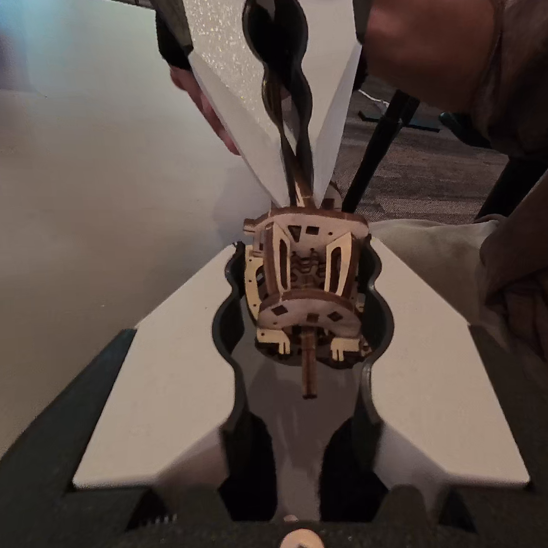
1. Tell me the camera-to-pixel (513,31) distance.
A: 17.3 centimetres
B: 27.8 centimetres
B: 27.8 centimetres
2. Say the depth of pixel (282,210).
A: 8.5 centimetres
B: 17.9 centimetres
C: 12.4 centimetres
C: 12.4 centimetres
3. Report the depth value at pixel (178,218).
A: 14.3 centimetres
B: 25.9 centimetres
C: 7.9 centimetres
B: 25.9 centimetres
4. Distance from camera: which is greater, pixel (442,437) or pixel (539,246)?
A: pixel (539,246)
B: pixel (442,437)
A: pixel (539,246)
